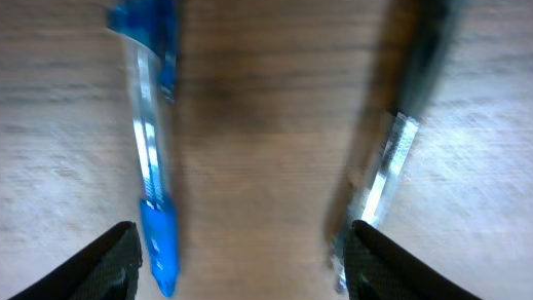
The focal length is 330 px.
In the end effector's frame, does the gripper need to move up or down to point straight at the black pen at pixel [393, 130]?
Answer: up
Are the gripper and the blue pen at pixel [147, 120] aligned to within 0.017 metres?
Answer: no
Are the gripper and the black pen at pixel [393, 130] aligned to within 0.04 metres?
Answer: no
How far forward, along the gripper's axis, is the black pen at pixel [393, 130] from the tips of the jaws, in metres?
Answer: 0.025 metres
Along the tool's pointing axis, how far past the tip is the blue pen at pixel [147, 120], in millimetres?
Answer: 23 millimetres
